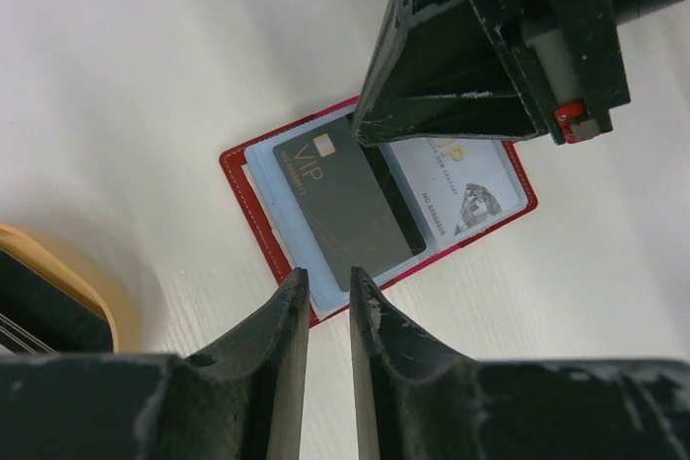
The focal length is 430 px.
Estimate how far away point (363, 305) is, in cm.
10.5
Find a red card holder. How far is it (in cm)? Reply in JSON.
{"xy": [233, 159], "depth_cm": 22.8}
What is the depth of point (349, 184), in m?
0.23
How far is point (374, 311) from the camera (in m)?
0.10
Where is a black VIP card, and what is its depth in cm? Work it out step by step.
Pixel: (352, 203)
Edge pixels: (315, 129), (385, 270)
Apparent size = √((385 - 315)² + (270 - 129)²) = 157 px
Physical size ≈ 8.5 cm
Depth = focal length × physical size / apparent size = 430 × 8.5 / 157 = 23.3 cm
